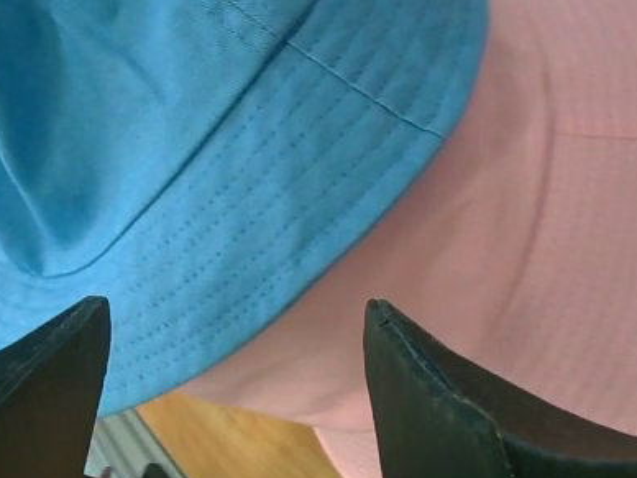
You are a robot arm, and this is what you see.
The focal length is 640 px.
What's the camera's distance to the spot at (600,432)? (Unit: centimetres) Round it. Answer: 8 centimetres.
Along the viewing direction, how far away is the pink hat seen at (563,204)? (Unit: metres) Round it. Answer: Its depth is about 0.20 metres.
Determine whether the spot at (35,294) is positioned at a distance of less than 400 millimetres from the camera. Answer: Yes
